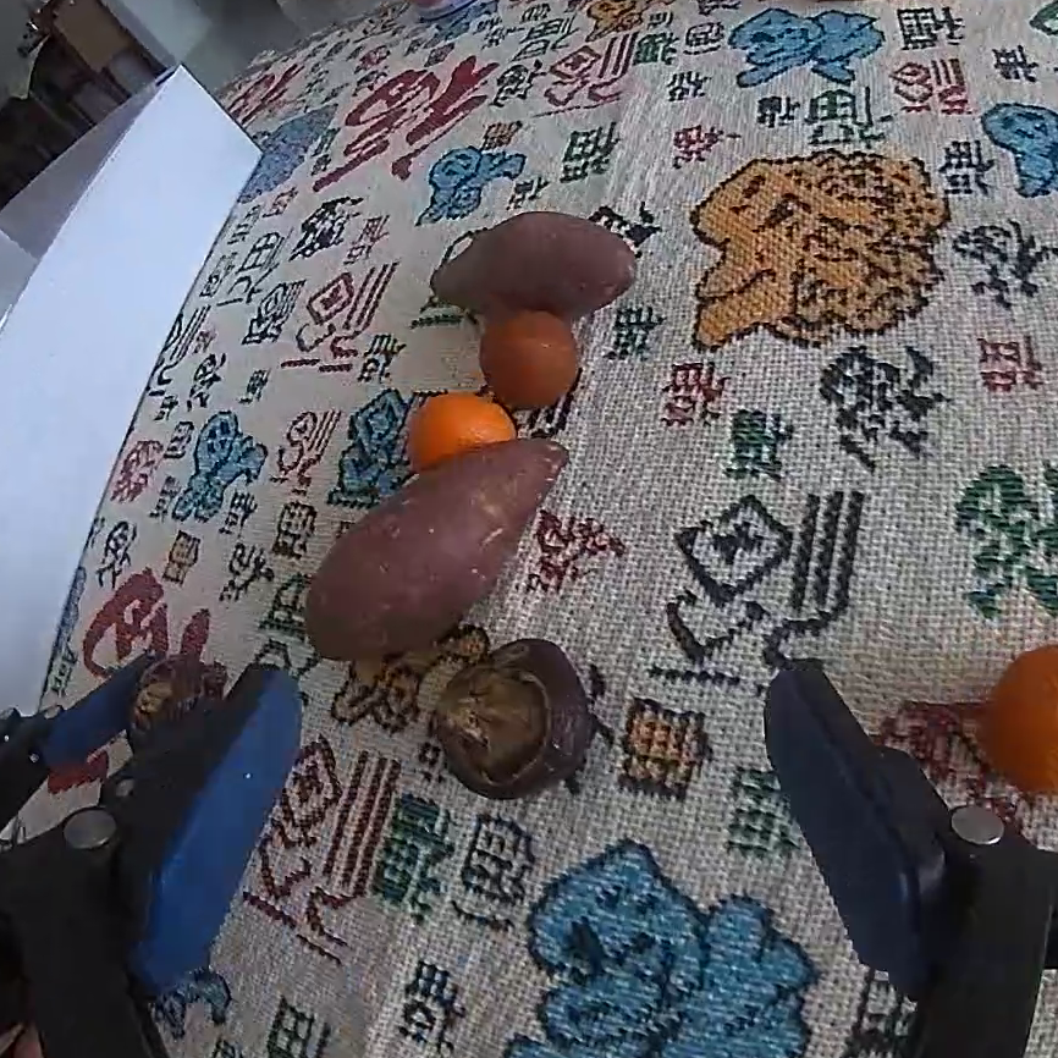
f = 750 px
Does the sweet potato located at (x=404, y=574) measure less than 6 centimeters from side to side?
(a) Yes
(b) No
a
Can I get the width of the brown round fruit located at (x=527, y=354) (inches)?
1.2 inches
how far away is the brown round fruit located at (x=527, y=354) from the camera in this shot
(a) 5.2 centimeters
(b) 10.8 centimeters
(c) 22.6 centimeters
c
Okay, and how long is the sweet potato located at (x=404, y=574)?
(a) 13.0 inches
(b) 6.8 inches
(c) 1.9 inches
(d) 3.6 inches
d
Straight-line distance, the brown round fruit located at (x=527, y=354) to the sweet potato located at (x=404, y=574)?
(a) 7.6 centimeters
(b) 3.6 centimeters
a
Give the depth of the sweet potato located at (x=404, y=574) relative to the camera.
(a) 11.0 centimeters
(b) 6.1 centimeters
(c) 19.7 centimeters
c
